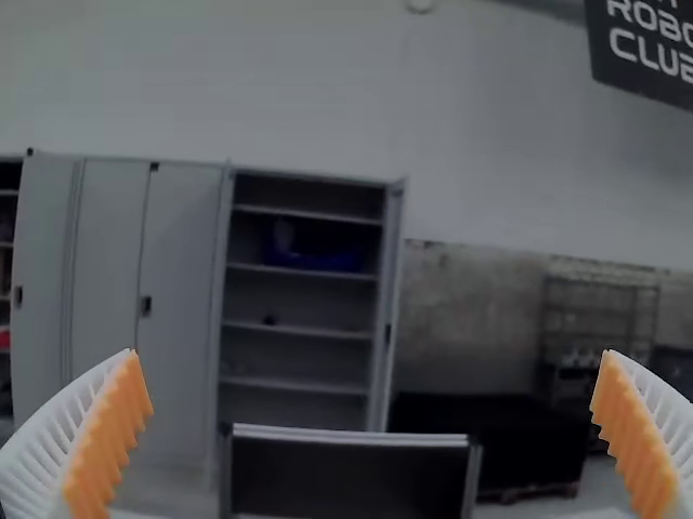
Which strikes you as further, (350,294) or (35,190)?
(350,294)

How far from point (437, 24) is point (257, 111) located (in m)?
1.433

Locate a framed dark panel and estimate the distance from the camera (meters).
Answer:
[347,476], 1.725 meters

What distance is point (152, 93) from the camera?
11.133 ft

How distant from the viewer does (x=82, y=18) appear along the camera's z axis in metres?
3.236

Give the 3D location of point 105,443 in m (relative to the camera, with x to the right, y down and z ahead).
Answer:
(-0.052, 0.033, 0.098)

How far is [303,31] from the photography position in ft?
12.008

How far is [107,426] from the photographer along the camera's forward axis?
100 millimetres

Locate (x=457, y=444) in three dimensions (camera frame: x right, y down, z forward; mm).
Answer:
(248, 547, 1786)

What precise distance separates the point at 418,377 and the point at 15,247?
277.2 cm

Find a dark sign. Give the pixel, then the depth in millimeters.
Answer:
[639,81], 3473 millimeters

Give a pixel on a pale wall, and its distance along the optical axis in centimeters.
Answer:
[476,142], 396.4 centimeters

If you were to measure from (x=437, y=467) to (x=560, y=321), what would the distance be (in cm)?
264.5

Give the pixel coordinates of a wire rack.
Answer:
[598,314]

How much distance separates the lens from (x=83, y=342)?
126.75 inches

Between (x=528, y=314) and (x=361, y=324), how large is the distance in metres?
1.239

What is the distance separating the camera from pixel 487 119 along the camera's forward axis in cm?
398.2

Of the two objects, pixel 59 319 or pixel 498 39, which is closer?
pixel 59 319

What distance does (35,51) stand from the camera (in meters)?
3.163

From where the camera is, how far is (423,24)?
387.3 cm

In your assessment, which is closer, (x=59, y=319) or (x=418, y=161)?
(x=59, y=319)
